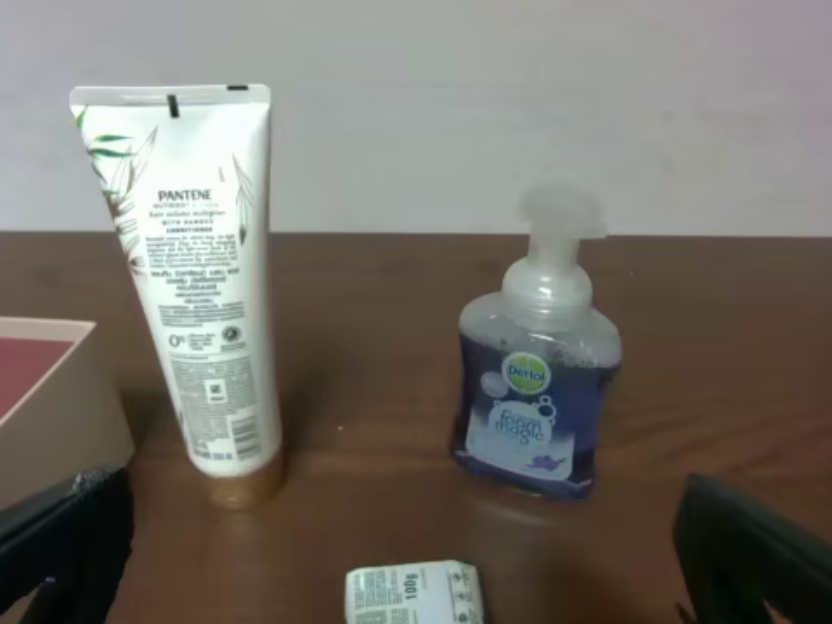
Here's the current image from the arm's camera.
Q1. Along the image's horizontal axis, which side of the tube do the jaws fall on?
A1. right

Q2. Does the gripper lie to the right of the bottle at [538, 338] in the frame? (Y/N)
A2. N.

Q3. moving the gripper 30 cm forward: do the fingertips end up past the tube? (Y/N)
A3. Y.

